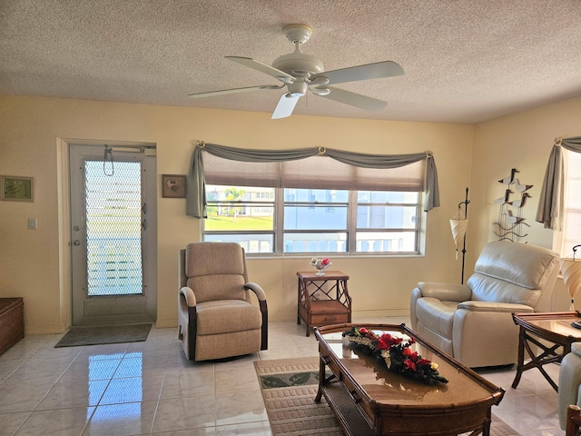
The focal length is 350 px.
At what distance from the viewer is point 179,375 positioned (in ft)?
9.37

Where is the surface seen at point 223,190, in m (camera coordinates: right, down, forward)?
(-0.79, -0.33, 4.13)

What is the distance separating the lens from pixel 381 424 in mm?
1666

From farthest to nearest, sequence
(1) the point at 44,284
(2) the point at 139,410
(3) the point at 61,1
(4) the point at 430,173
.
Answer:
(4) the point at 430,173
(1) the point at 44,284
(2) the point at 139,410
(3) the point at 61,1

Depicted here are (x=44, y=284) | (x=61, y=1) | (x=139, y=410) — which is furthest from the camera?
(x=44, y=284)

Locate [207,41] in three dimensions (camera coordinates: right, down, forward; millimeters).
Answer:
(-530, -1127, 2234)

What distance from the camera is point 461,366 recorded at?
2.05m

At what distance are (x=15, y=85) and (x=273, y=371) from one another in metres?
3.44

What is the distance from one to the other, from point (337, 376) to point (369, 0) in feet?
6.90

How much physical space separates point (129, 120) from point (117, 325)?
2.29m

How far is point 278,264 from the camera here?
4199 millimetres

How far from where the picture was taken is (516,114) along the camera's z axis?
12.7 ft

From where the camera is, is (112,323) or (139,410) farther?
(112,323)

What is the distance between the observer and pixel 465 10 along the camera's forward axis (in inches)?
71.8

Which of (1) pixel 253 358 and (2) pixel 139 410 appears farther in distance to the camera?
(1) pixel 253 358

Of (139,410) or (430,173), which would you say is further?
(430,173)

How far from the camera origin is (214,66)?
2.65 metres

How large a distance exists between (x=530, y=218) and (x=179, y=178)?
3.82 meters

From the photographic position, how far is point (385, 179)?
4441 millimetres

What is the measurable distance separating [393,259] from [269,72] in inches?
128

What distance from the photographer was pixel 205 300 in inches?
136

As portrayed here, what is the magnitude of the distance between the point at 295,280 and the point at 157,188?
192 centimetres

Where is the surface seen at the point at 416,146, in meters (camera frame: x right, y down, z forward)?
(1.61, -0.91, 4.48)
